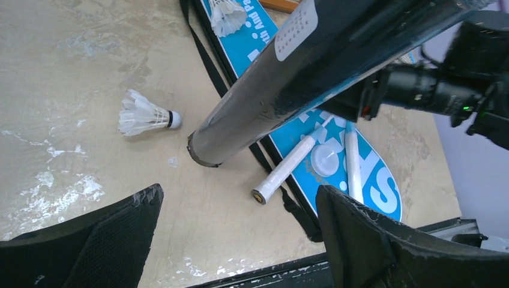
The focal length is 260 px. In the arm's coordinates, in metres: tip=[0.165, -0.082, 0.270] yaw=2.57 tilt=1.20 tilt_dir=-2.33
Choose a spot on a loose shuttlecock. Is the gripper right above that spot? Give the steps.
Loose shuttlecock: pixel (140, 114)
Where the gripper would land: (171, 215)
Gap right in the image ≈ -0.062 m
Gap up in the image ≈ 0.124 m
Image right, in the arm's axes = (cos(yaw), sin(yaw)) = (cos(2.57), sin(2.57)) = (-0.841, 0.541)
Image up, in the arm's axes = (-sin(yaw), cos(yaw)) = (-0.541, -0.841)
Move = gap right · image right + gap up · image up = -0.062 · (-0.841, 0.541) + 0.124 · (-0.541, -0.841) = (-0.015, -0.138) m
New position = tip + move = (0.165, -0.082) + (-0.015, -0.138) = (0.150, -0.220) m
Length of the move = √((-0.015)² + (-0.138)²) = 0.139 m
Lined up (within 0.02 m)? 0.139 ≥ 0.02, so no
